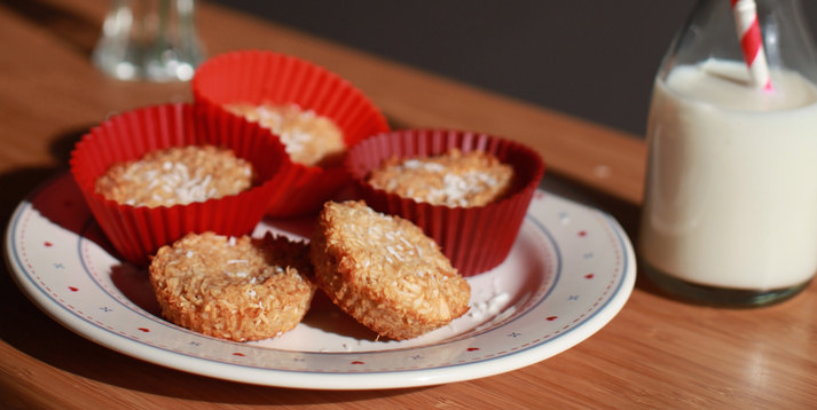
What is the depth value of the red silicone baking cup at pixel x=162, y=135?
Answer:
The camera is 49.1 cm from the red silicone baking cup at pixel x=162, y=135.
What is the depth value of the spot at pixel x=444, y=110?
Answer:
The camera is 61.1 cm from the spot at pixel x=444, y=110.
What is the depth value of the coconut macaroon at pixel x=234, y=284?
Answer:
The camera is 41.7 cm from the coconut macaroon at pixel x=234, y=284.
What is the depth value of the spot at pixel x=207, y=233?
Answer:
The camera is 44.3 cm from the spot at pixel x=207, y=233.
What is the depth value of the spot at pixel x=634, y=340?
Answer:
The camera is 43.9 cm from the spot at pixel x=634, y=340.
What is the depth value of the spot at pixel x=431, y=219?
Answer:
The camera is 45.1 cm from the spot at pixel x=431, y=219.
